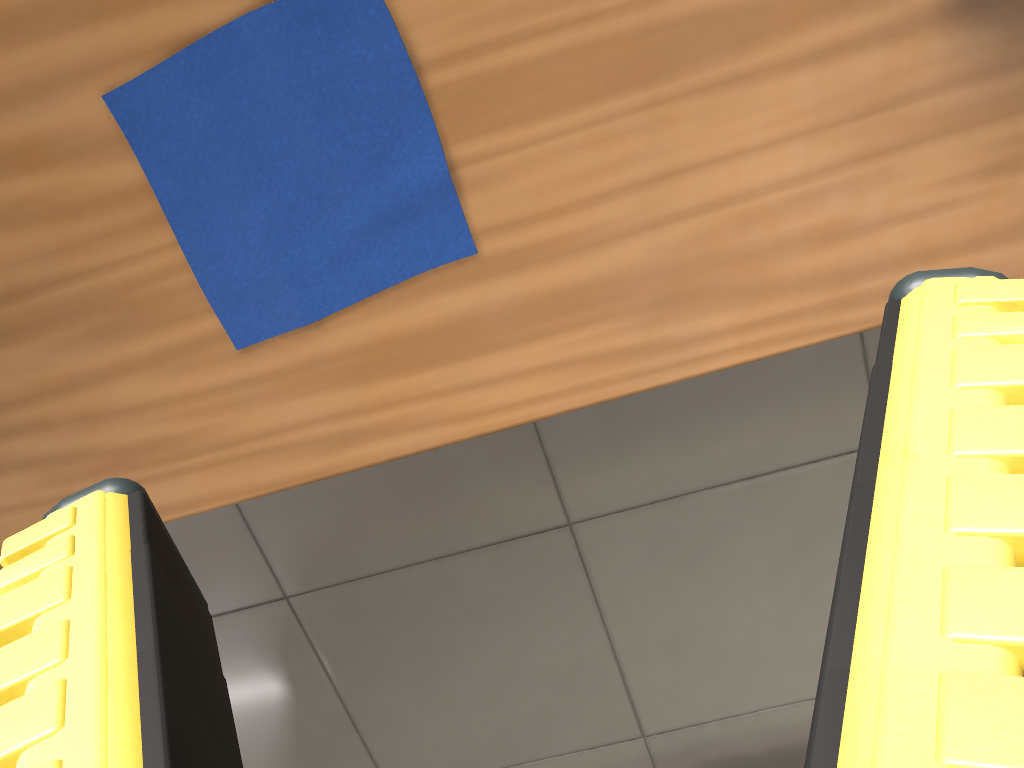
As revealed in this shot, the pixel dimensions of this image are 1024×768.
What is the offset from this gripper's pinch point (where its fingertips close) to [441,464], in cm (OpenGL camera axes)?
(-10.1, -10.3, -120.6)

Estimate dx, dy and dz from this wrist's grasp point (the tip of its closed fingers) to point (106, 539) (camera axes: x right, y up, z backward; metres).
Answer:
(-0.054, -0.009, 0.016)

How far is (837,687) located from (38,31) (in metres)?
0.396

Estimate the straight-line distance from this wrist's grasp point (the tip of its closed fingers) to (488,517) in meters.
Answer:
1.261

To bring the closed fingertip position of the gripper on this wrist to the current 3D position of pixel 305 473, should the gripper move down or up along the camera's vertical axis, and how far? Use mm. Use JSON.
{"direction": "down", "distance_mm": 32}

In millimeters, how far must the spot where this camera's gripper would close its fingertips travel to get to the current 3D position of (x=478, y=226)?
275

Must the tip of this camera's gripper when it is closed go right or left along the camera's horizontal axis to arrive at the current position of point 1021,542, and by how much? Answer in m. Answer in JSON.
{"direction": "right", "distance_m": 0.041}

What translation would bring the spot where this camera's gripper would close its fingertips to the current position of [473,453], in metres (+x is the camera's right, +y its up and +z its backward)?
(-0.056, -0.087, -1.198)

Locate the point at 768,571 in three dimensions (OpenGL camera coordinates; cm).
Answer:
(38.8, -28.4, -143.1)

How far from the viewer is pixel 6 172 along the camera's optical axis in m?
0.392

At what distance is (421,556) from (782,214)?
3.609 ft

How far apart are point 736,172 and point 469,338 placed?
0.135 meters

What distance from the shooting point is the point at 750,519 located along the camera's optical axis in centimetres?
138.8

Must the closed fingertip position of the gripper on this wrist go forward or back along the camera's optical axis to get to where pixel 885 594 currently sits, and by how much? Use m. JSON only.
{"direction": "back", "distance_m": 0.063}

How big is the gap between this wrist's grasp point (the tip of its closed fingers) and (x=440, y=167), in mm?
269

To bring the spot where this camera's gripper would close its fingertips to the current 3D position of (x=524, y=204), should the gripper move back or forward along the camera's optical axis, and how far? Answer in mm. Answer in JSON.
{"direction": "forward", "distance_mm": 258}

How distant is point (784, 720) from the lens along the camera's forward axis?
5.150ft

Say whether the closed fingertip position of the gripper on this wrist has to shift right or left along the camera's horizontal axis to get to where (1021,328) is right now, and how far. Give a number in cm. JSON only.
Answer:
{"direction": "right", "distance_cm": 5.6}

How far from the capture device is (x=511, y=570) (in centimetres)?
143.0

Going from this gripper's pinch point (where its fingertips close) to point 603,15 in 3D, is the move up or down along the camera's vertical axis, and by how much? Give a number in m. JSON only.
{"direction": "up", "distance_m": 0.154}
